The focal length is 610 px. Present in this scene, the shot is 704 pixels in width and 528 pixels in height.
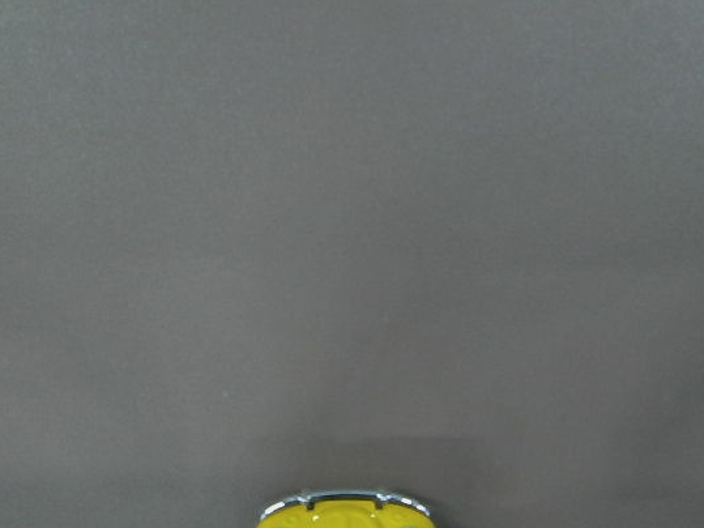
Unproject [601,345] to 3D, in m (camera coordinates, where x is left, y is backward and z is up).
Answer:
(-0.068, -0.165, -0.022)

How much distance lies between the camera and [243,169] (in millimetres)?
159

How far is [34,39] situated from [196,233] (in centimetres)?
6.4

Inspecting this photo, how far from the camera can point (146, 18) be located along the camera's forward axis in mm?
156

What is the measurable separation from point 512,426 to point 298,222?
0.081 metres

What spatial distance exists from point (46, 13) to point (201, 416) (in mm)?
112

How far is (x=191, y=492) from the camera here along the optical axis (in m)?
0.165

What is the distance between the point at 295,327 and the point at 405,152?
0.055m

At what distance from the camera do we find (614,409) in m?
0.166

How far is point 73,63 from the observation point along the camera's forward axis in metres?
0.156

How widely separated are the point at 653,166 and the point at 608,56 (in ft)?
0.103

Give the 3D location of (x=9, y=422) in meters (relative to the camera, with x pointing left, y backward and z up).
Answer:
(0.092, -0.162, -0.043)

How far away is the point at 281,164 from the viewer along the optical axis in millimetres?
159

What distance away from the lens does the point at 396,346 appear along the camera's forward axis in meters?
0.164

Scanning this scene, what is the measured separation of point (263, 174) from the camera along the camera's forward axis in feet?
0.523

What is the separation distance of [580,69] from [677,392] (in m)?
0.091

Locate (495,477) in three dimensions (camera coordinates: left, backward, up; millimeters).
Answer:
(-40, -167, -59)

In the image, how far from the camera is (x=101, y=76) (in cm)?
15.6
